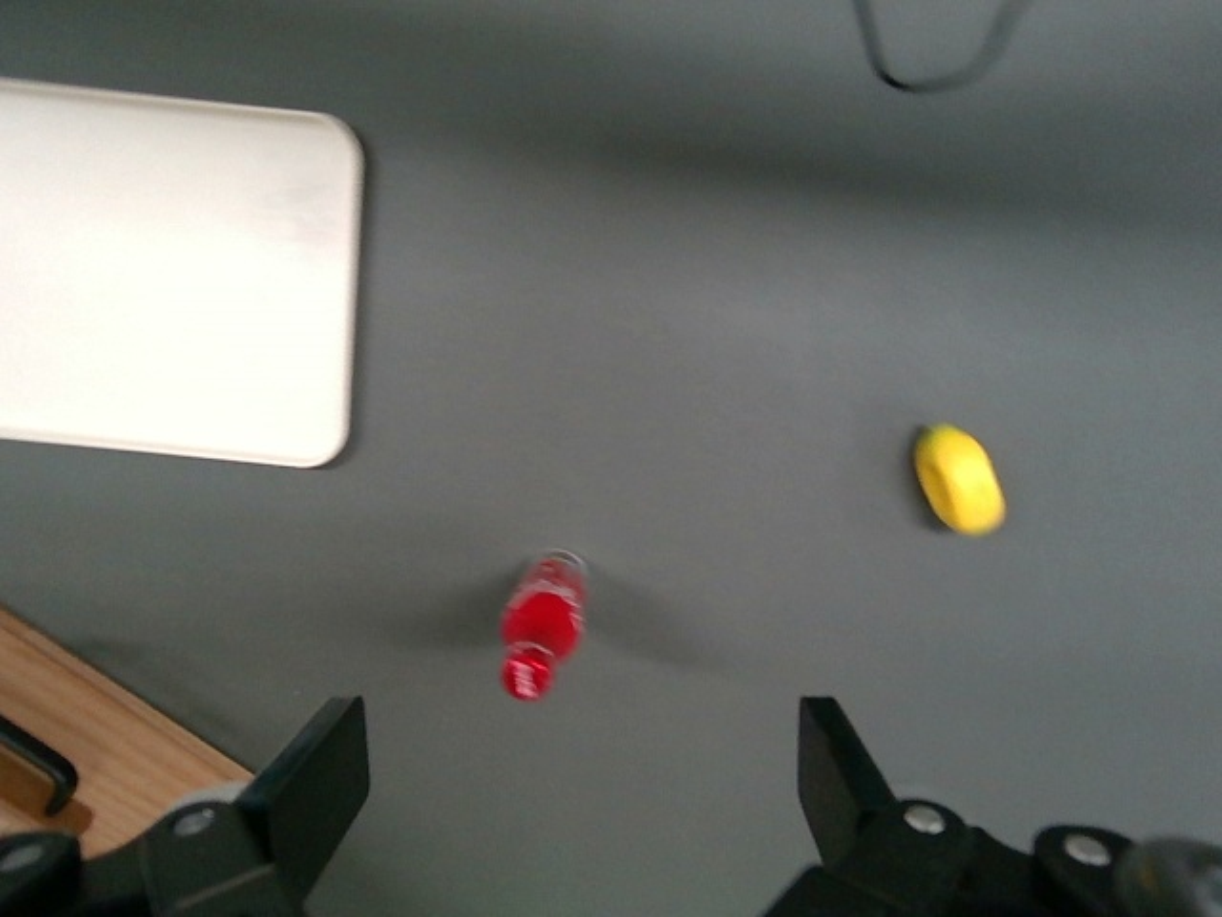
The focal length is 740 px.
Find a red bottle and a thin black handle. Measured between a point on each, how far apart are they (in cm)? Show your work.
Red bottle: pixel (545, 612), depth ~ 48.1 cm
Thin black handle: pixel (35, 753), depth ~ 49.0 cm
Gap across the image ~ 35.7 cm
Depth gap = 49.0 - 48.1 = 0.9 cm
Total distance = sqrt(gap across the image**2 + depth gap**2) = sqrt(35.7**2 + 0.9**2) = 35.7 cm
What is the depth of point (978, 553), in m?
0.606
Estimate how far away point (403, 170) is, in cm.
55.9
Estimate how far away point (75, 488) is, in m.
0.596
